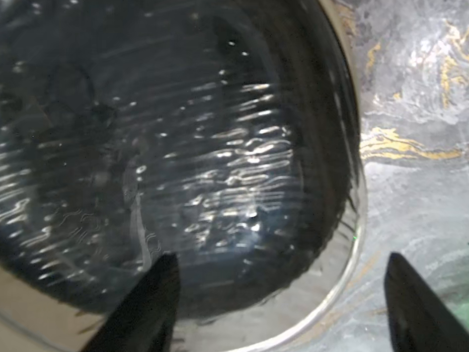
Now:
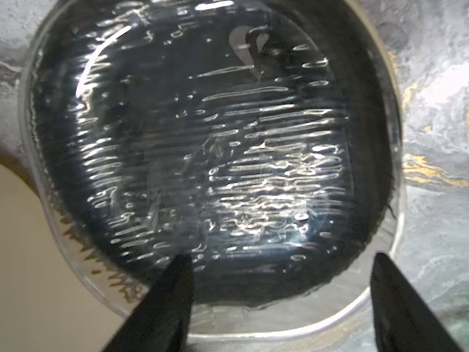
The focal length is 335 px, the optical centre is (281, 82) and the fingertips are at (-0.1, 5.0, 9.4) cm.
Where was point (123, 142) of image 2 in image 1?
[27, 145]
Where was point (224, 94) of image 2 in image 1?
[142, 75]
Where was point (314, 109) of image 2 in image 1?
[251, 84]
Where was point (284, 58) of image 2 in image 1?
[207, 23]
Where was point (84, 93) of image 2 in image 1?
out of view
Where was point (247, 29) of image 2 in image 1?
out of view
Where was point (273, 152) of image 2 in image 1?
[209, 141]
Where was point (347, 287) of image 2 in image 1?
[307, 293]
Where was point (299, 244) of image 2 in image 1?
[251, 245]
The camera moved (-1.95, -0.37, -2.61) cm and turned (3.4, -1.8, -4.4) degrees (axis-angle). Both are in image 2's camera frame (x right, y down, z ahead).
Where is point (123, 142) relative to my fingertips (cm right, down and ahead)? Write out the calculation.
Same point in image 1: (27, 145)
Lens distortion: small
With the camera's turn undone = (27, 145) rotated by (-3.4, 1.8, 4.4) degrees = (36, 145)
Disparity in x = 36 − 123 = -87 px
Pixels from centre = 36 − 281 = -245 px
Depth = (focal length × move right − pixels from centre × move ahead) / disparity = (335 × (-1.95) − (-245) × (-2.61)) / (-87) = (-653.25 − 639.45) / (-87) = -1292.7 / (-87) = 14.9 cm
Right of the camera ≈ -7.0 cm
Down from the camera ≈ 2.5 cm
From the fingertips = (right, down, depth) − fingertips = (-7.0, 2.5, 14.9) − (-0.1, 5.0, 9.4) = (-6.9, -2.5, 5.5) cm
Would the fingertips close on that exact spot? no
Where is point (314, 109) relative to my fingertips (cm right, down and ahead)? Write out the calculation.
Same point in image 1: (251, 84)
Lens distortion: small
With the camera's turn undone = (251, 84) rotated by (-3.4, 1.8, 4.4) degrees = (261, 102)
Disparity in x = 261 − 314 = -53 px
Pixels from centre = 261 − 281 = -20 px
Depth = (focal length × move right − pixels from centre × move ahead) / disparity = (335 × (-1.95) − (-20) × (-2.61)) / (-53) = (-653.25 − 52.2) / (-53) = -705.45 / (-53) = 13.3 cm
Right of the camera = (x − centre x) × depth / focal length = (314 − 281) × 13.3 / 335 = 1.3 cm
Down from the camera = (y − centre y) × depth / focal length = (109 − 82) × 13.3 / 335 = 1.1 cm
From the fingertips = (right, down, depth) − fingertips = (1.3, 1.1, 13.3) − (-0.1, 5.0, 9.4) = (1.4, -3.9, 3.9) cm
Would the fingertips close on that exact spot? no
